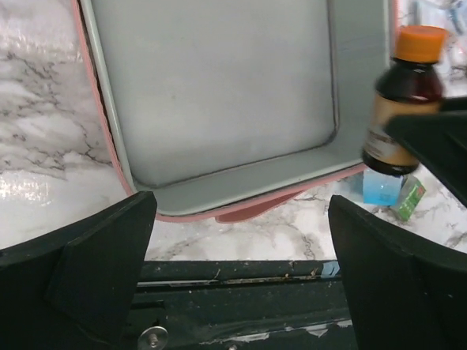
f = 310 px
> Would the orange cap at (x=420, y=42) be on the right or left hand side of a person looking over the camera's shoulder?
right
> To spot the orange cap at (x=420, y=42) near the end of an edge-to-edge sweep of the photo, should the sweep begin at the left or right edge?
left
